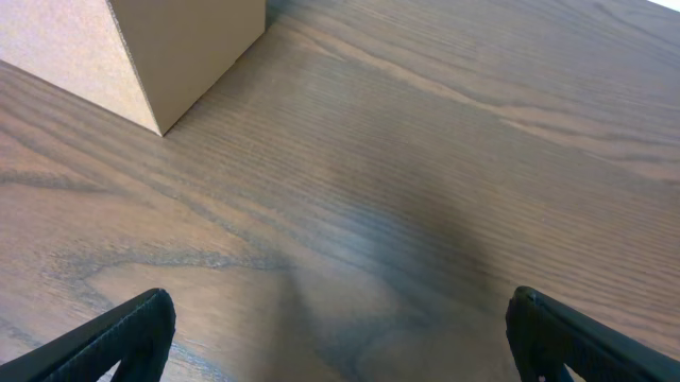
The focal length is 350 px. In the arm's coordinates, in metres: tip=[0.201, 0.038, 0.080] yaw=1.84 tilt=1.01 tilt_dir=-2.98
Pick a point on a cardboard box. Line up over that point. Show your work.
Cardboard box: pixel (135, 53)
Where the gripper would land: (306, 358)
Error right in the picture ≈ -0.099 m
Error up in the picture ≈ 0.129 m
Picture right, in the arm's axes = (cos(yaw), sin(yaw)) = (cos(1.84), sin(1.84)) = (-0.266, 0.964)
Picture up, in the arm's axes = (-sin(yaw), cos(yaw)) = (-0.964, -0.266)
Move = error right * picture right + error up * picture up = -0.099 * (-0.266, 0.964) + 0.129 * (-0.964, -0.266) = (-0.098, -0.130) m
New position = tip + move = (0.201, 0.038) + (-0.098, -0.130) = (0.103, -0.092) m
Distance to move = sqrt((-0.098)^2 + (-0.130)^2) = 0.163 m
Lined up to begin with (within 0.02 m)? 0.163 >= 0.02, so no
